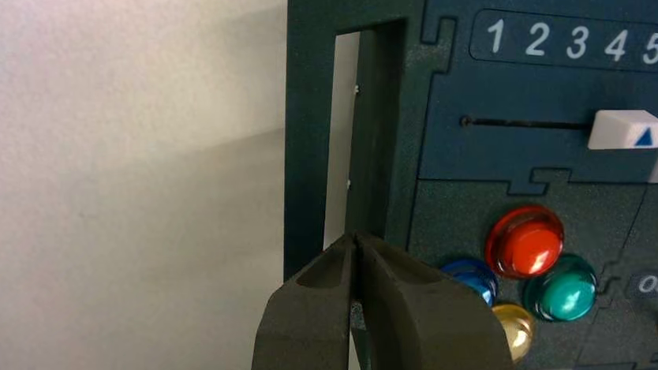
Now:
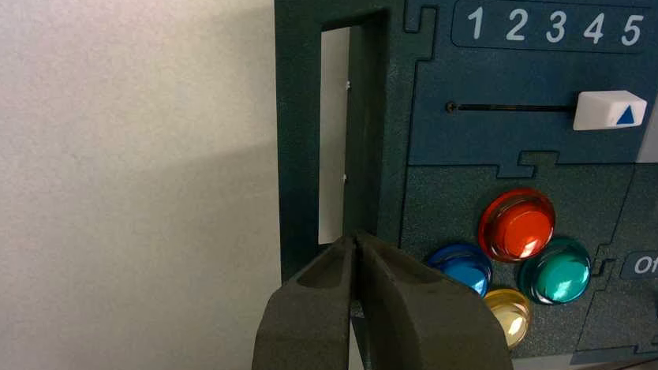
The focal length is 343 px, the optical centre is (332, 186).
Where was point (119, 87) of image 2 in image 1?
[126, 152]
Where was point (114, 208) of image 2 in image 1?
[128, 263]
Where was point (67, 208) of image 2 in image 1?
[84, 265]
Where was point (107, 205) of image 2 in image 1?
[122, 260]
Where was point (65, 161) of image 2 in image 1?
[79, 223]
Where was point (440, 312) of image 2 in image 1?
on the gripper
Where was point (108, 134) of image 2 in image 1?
[118, 196]
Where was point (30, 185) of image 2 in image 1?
[48, 247]
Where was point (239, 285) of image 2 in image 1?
[252, 324]
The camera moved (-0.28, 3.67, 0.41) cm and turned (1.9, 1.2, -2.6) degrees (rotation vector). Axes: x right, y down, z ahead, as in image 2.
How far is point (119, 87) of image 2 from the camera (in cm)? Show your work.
Match in image 1: (126, 152)
Lens distortion: small
Without the rotation = (126, 152) rotated by (-1.9, -1.2, 2.6) degrees = (118, 154)
Shift in y = 154 − 87 = 67 px
Pixels from centre = 154 − 186 = -32 px
Depth = (focal length × move down − pixels from centre × move ahead) ÷ shift = (343 × 3.67 − (-32) × 0.41) ÷ 67 = (1258.81 − (-13.12)) ÷ 67 = 1271.93 ÷ 67 = 19.0 cm
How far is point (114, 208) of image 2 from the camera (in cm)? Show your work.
Match in image 1: (128, 263)
Lens distortion: small
Without the rotation = (128, 263) rotated by (-1.9, -1.2, 2.6) degrees = (113, 266)
Shift in y = 266 − 208 = 58 px
Pixels from centre = 266 − 186 = 80 px
Depth = (focal length × move down − pixels from centre × move ahead) ÷ shift = (343 × 3.67 − 80 × 0.41) ÷ 58 = (1258.81 − 32.8) ÷ 58 = 1226.01 ÷ 58 = 21.1 cm
